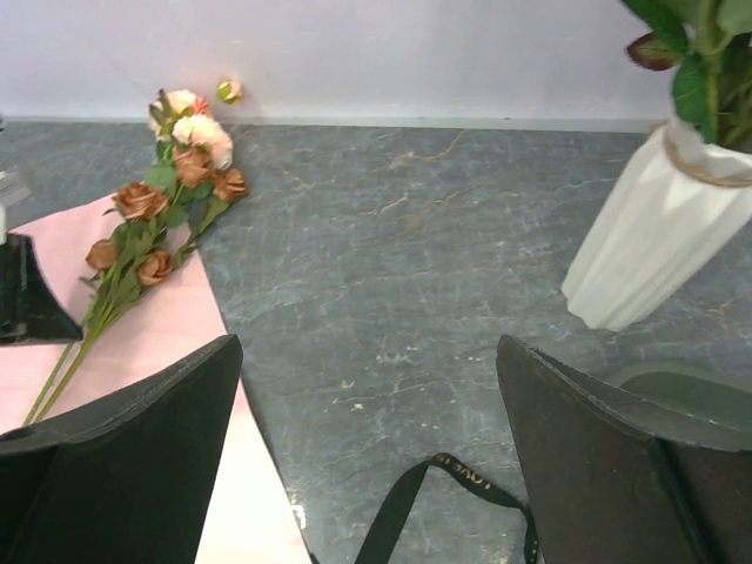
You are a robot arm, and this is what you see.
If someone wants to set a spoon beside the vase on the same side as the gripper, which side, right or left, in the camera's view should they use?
Left.
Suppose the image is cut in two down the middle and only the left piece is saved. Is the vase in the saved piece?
No.
